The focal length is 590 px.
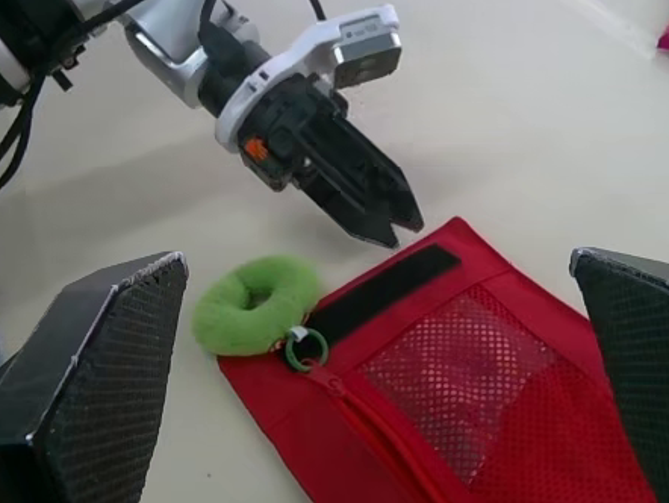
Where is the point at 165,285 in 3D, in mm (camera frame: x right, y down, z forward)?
(-28, 5, 96)

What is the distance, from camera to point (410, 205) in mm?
333

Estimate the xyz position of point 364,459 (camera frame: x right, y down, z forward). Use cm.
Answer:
(1.4, 9.9, 28.4)

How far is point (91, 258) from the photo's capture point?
14.20 inches

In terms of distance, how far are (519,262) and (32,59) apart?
30.2 cm

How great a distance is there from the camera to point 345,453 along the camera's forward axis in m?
0.287

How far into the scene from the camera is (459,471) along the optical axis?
10.96 inches

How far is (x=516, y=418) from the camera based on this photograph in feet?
0.967

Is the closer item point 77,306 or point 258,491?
point 77,306

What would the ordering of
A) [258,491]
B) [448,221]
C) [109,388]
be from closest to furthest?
[109,388]
[258,491]
[448,221]

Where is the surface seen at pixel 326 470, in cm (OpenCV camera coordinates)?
(-0.4, 10.4, 28.2)

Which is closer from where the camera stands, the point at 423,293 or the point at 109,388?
the point at 109,388

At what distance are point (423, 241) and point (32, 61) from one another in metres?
0.246

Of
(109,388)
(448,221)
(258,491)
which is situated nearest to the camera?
(109,388)

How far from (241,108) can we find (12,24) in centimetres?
12.6

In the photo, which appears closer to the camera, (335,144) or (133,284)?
(133,284)

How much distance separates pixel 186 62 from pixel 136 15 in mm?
36

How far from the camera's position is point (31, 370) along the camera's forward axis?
6.2cm

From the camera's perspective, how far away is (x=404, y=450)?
11.04 inches

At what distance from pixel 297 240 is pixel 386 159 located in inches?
3.30

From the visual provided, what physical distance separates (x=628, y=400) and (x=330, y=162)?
0.788 ft

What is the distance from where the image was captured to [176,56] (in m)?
0.326

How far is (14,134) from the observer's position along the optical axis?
1.115ft
